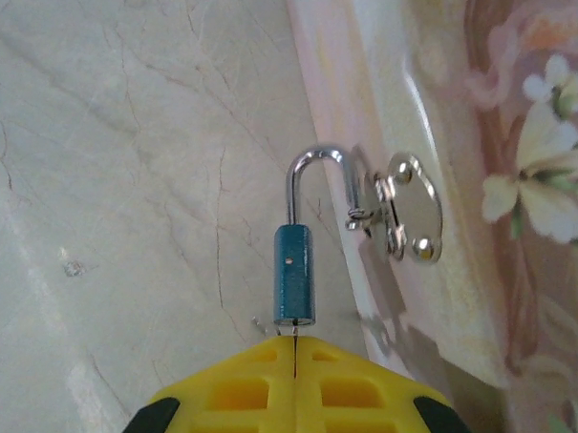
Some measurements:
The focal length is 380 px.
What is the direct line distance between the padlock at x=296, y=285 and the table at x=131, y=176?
8.8 cm or so.
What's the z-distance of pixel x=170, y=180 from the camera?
Roughly 14.5 cm from the viewpoint.
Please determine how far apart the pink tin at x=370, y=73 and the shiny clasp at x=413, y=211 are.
Best guess: 3.3 cm.
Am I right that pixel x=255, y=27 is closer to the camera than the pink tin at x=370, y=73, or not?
nope
